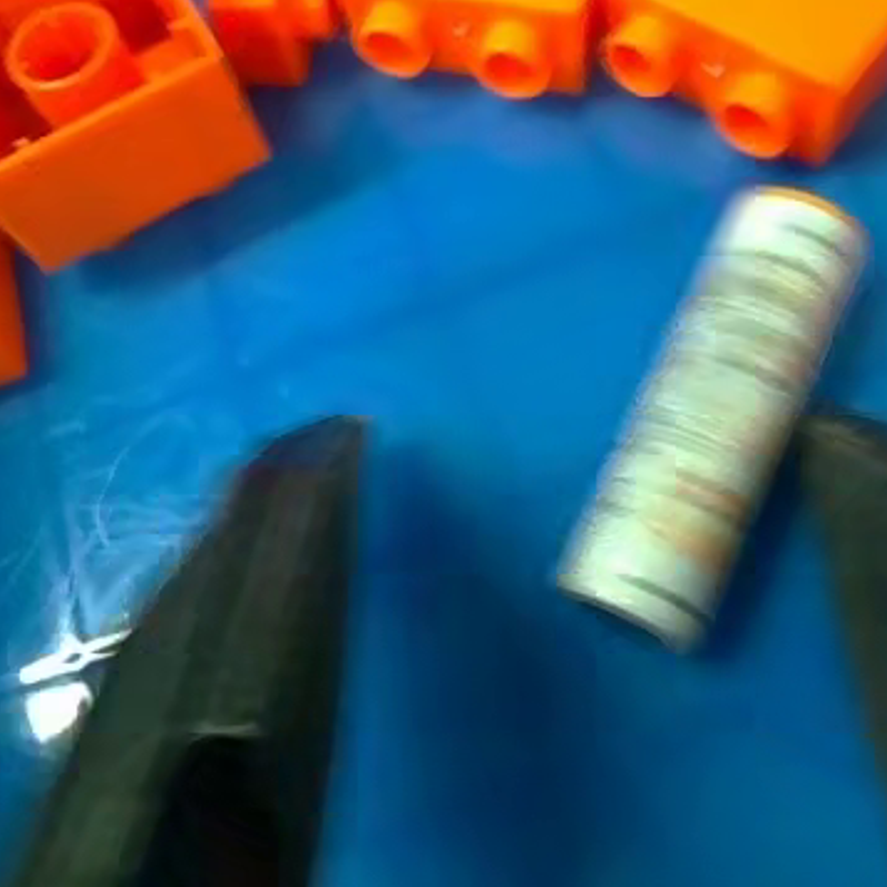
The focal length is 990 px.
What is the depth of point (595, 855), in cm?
9.0
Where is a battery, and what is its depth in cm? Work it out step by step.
Pixel: (711, 416)
Opposite edges: (647, 376), (786, 442)
Span in pixels = sqrt((786 - 647)^2 + (442 - 376)^2) = 154 px
True span ≈ 1.5 cm
Depth = focal length * true span / span in pixels = 990 * 1.5 / 154 = 9.6 cm
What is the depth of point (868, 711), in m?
0.083
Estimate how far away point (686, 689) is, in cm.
9.6
